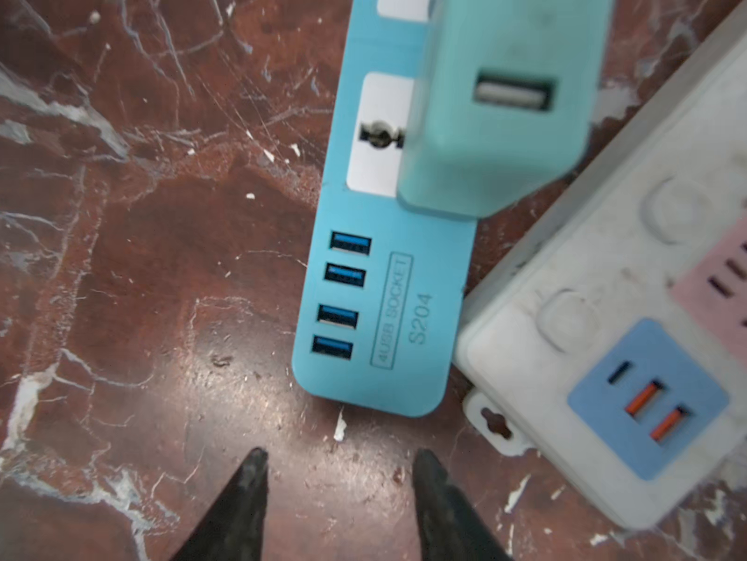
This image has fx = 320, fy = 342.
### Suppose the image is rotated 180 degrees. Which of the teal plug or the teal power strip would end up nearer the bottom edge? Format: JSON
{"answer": "the teal plug"}

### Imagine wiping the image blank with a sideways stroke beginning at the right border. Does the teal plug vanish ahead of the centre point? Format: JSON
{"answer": "yes"}

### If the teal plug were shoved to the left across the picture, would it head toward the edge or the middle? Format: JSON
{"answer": "the middle"}

